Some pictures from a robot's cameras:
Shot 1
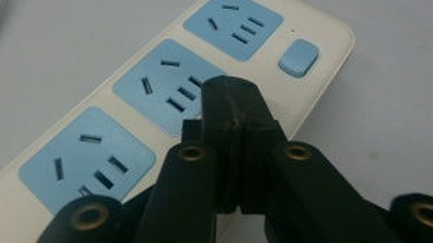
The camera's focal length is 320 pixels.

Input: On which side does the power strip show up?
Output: left
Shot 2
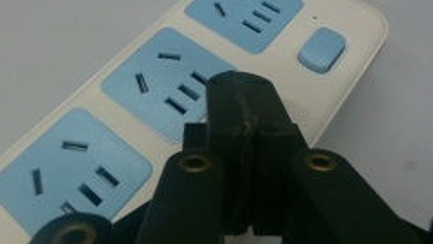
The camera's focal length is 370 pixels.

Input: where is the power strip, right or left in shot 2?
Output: left
